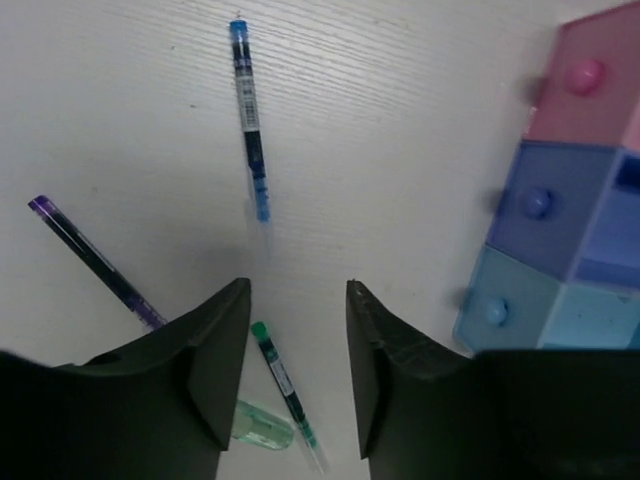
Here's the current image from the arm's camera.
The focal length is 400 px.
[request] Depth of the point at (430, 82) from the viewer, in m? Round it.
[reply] 0.25 metres, roughly.
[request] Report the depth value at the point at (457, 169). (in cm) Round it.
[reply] The camera is 27 centimetres from the point at (457, 169).
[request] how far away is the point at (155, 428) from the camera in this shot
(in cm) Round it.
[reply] It's about 6 centimetres away.
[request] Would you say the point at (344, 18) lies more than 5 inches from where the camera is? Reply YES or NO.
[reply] YES
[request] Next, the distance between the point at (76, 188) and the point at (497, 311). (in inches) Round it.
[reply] It comes to 11 inches.
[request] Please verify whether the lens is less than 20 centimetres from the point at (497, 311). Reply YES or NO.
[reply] NO
